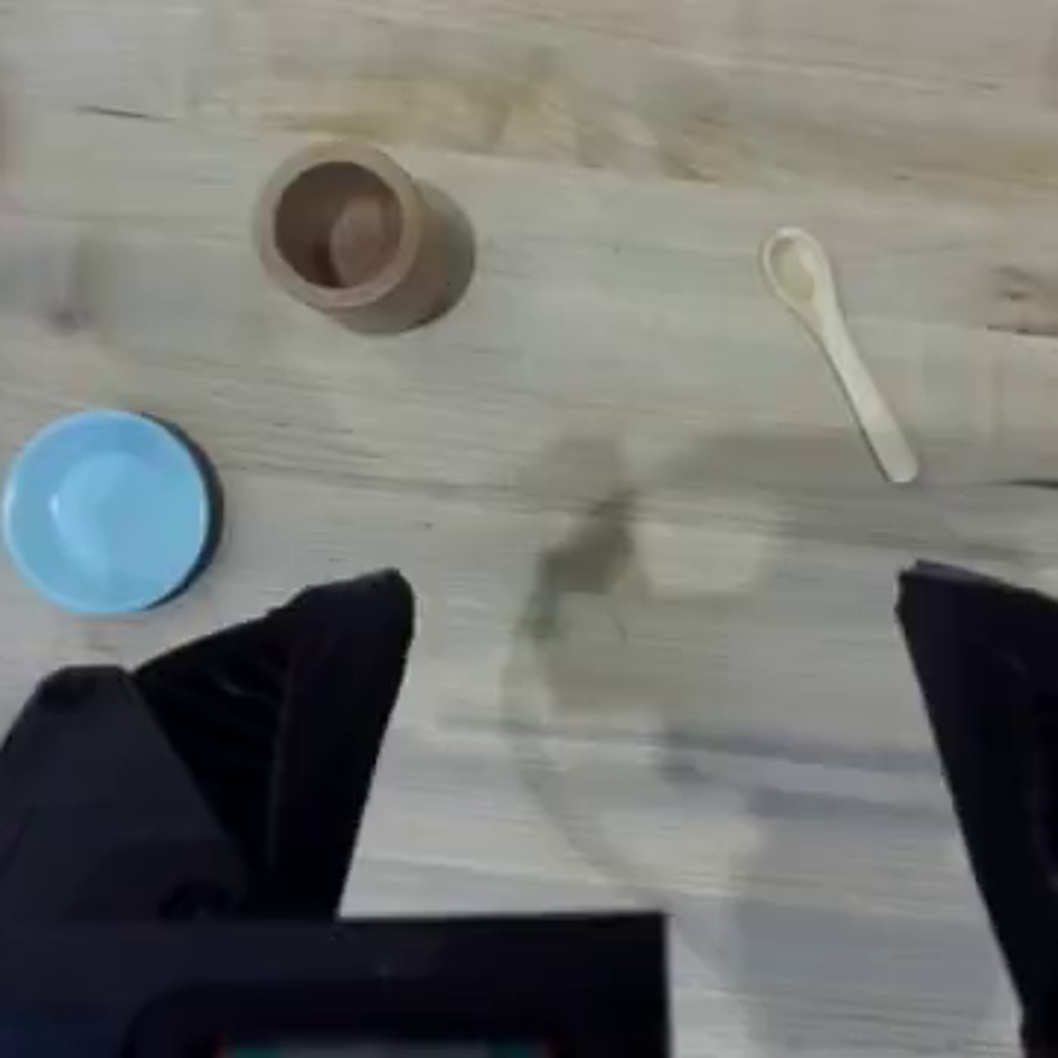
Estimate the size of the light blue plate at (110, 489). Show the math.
Actual size ≈ 8.1 cm
Edges: (1, 511), (213, 511)
Apparent size = 213 - 1 = 212 px
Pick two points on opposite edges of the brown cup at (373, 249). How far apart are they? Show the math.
Actual size ≈ 7.9 cm
Edges: (274, 177), (450, 305)
Apparent size = sqrt((450 - 274)^2 + (305 - 177)^2) = 218 px
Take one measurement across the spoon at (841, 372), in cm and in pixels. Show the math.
Actual size ≈ 10.9 cm
Edges: (778, 230), (890, 479)
Apparent size = sqrt((890 - 778)^2 + (479 - 230)^2) = 273 px
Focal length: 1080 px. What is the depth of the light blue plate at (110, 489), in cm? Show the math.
Depth = focal length * actual size / apparent size = 1080 * 8.1 / 212 = 41.3 cm
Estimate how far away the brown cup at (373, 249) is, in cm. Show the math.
Depth = focal length * actual size / apparent size = 1080 * 7.9 / 218 = 39.1 cm
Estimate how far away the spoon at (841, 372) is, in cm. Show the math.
Depth = focal length * actual size / apparent size = 1080 * 10.9 / 273 = 43.1 cm
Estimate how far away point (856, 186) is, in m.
0.43
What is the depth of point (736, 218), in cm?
42.8
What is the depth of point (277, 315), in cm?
42.4
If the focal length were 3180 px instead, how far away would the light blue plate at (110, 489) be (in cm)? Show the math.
Depth = focal length * actual size / apparent size = 3180 * 8.1 / 212 = 121.5 cm
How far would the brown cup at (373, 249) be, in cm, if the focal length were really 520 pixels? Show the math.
Depth = focal length * actual size / apparent size = 520 * 7.9 / 218 = 18.8 cm
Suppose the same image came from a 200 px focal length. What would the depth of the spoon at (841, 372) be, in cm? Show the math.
Depth = focal length * actual size / apparent size = 200 * 10.9 / 273 = 8.0 cm
